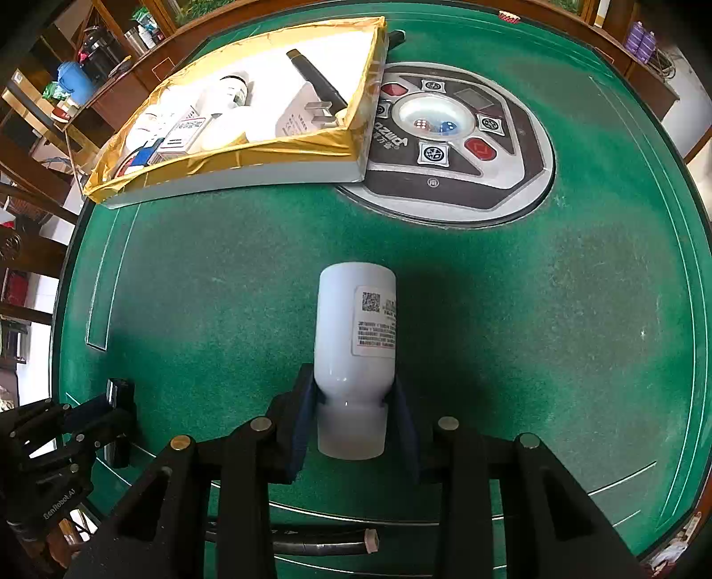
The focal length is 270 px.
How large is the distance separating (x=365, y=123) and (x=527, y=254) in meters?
0.115

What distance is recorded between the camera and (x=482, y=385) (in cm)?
12.0

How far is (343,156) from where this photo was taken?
0.386ft

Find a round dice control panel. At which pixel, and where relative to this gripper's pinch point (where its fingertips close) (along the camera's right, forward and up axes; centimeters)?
[512,178], offset (10.1, 1.4, 11.4)

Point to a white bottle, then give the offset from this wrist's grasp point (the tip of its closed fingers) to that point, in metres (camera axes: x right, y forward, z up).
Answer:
(356,330), offset (0.000, -0.027, 0.025)

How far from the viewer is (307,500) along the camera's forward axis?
0.116 metres

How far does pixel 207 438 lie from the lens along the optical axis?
0.426ft

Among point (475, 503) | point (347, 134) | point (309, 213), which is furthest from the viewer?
point (309, 213)

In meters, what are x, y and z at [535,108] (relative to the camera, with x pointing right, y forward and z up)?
(0.161, 0.159, 0.170)

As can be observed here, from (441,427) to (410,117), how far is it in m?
0.195

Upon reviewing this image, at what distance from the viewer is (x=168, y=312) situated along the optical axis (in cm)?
15.4

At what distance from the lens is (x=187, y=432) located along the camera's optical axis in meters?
0.132

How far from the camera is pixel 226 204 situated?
6.56 inches

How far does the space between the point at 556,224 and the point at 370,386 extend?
150 mm

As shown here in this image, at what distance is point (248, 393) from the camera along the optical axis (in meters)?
0.134

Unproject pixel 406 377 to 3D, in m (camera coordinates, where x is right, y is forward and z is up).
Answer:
(0.020, 0.105, -0.031)

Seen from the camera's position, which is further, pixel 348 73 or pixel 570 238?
pixel 348 73

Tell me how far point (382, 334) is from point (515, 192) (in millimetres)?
127

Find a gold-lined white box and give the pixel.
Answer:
[249,172]

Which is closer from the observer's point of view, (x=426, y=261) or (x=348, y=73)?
(x=426, y=261)
